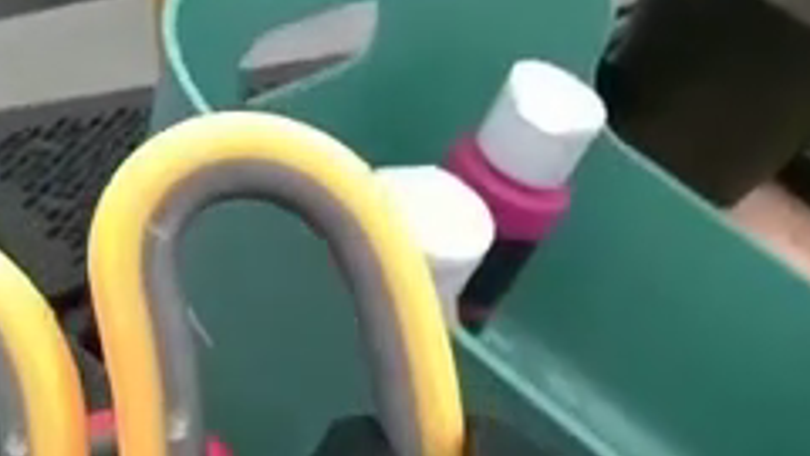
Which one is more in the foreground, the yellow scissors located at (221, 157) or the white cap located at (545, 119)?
The yellow scissors
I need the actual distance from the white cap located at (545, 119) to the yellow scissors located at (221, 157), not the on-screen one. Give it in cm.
18.1 cm
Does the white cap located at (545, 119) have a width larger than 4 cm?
Nope
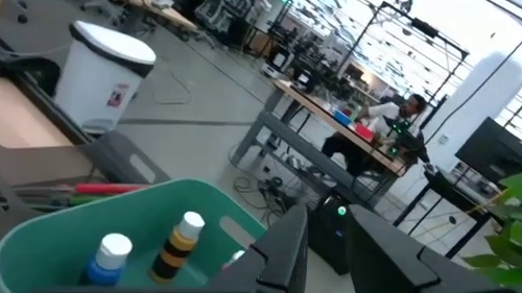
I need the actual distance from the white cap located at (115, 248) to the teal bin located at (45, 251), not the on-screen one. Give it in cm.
5.3 cm
